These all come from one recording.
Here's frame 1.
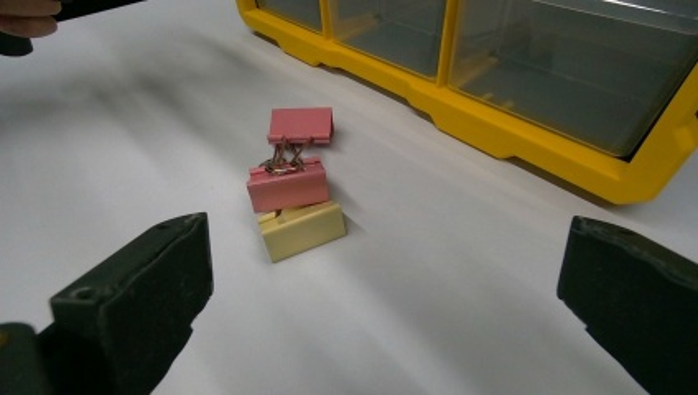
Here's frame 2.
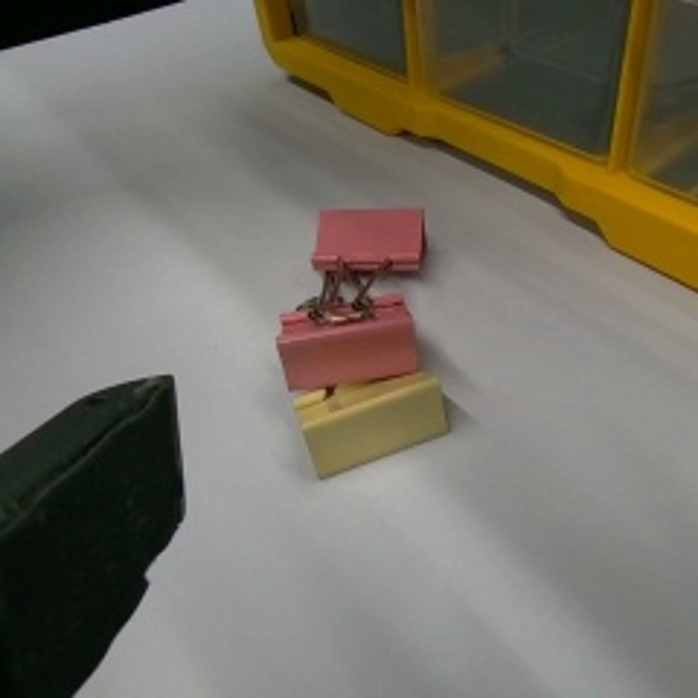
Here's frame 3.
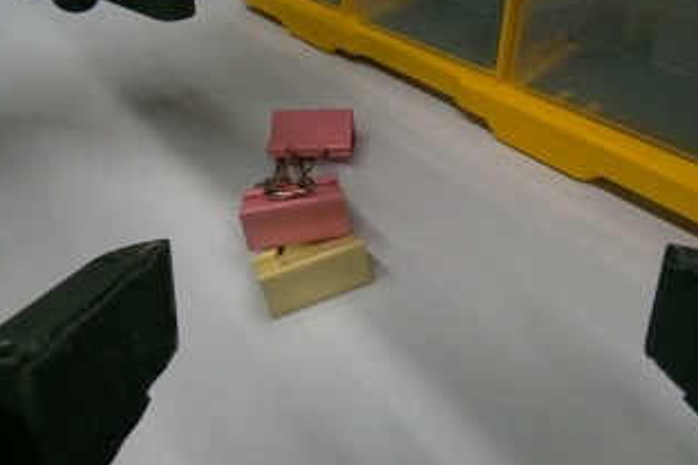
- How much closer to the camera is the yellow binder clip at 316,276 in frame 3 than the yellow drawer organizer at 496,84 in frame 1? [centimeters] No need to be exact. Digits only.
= 3
